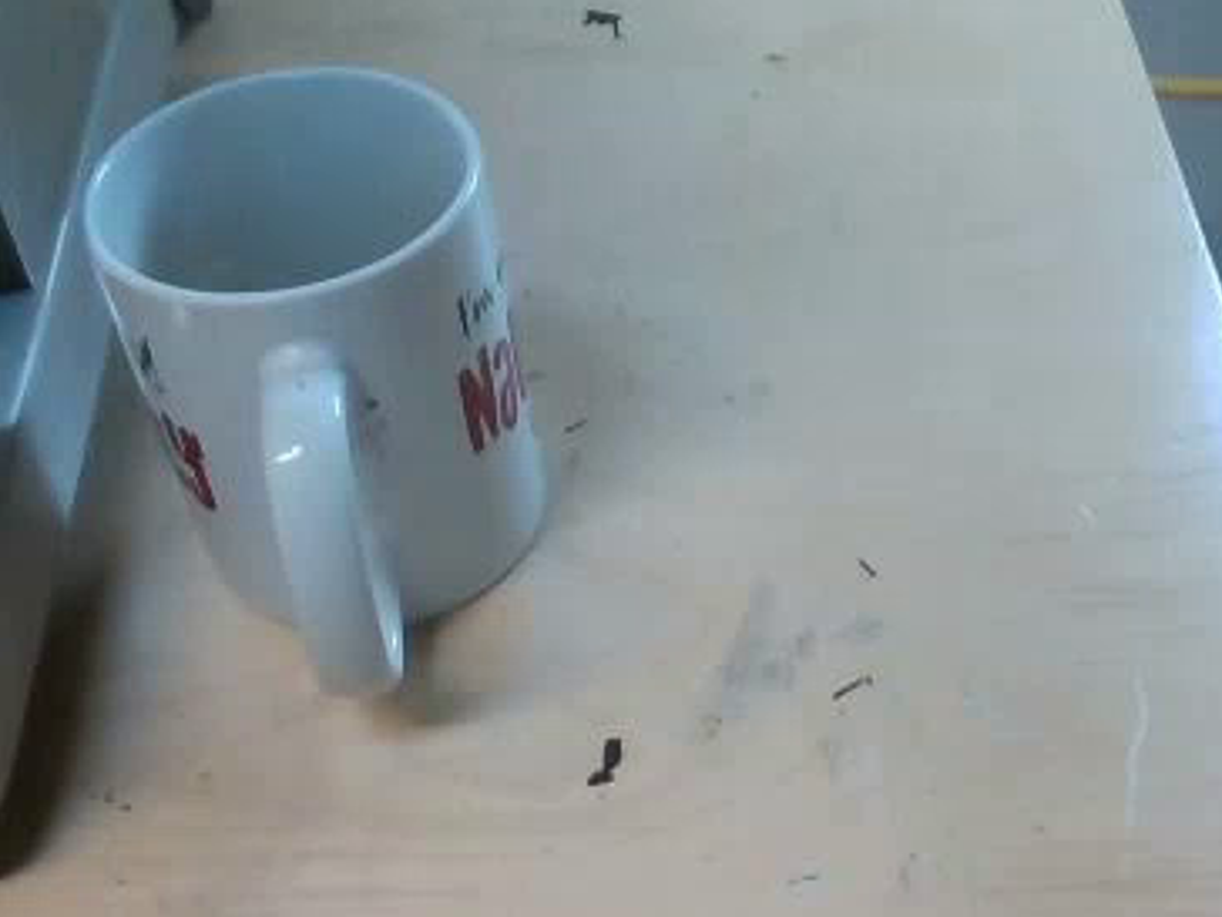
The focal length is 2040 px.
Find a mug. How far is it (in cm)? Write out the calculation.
Location: (441, 455)
Endpoints: (259, 76), (391, 690)
Apparent span = √((391 - 259)² + (690 - 76)²) = 628 px
Actual span ≈ 14.0 cm
Distance = focal length × actual span / apparent span = 2040 × 14.0 / 628 = 45.5 cm
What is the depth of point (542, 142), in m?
0.592
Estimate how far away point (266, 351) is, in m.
0.403
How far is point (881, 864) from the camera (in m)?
0.413
